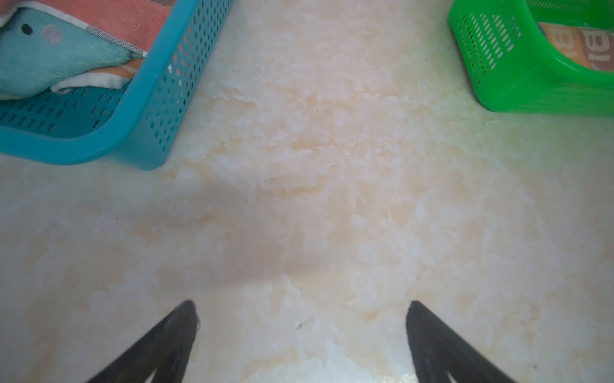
Tool tip moves 10 inches along its heading. Still short of the whale towel at (x=50, y=56) afterwards?
1. Yes 2. No
Answer:
2
Find the distance between the blue basket at (x=109, y=146) and the camera.
1. 6.6 inches 2. 3.1 inches 3. 4.5 inches
Answer:
3
Quick one: is the blue basket at (x=109, y=146) leftward of the tool tip?
1. Yes 2. No
Answer:
1
To get the tool pointing straight at the whale towel at (x=50, y=56), which way do I go and by how much?
1. 8.9 inches to the left / 4.1 inches down 2. 8.9 inches to the left / 4.1 inches up 3. 8.9 inches to the right / 4.1 inches down 4. 8.9 inches to the right / 4.1 inches up
Answer:
2
